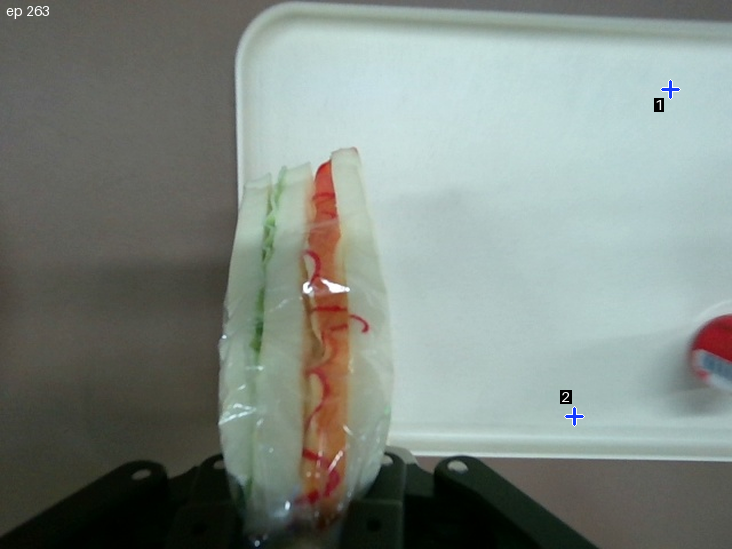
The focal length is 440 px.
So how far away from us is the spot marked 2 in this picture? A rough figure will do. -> Roughly 30 cm.
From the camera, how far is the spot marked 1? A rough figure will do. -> Roughly 26 cm.
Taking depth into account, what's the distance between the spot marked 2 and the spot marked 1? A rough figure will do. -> Roughly 21 cm.
